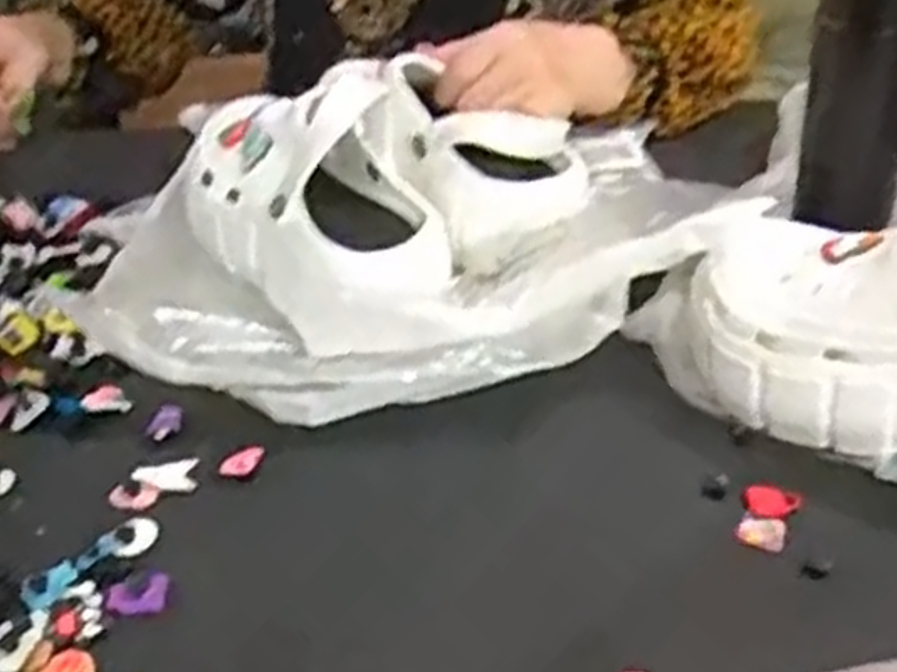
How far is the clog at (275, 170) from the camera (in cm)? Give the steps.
Opposite edges: (343, 65), (422, 349)
Physical size ≈ 18.6 cm
Apparent size = √((422 − 343)² + (349 − 65)²) = 295 px
Focal length ≈ 1150 px
Depth = focal length × physical size / apparent size = 1150 × 18.6 / 295 = 72.5 cm
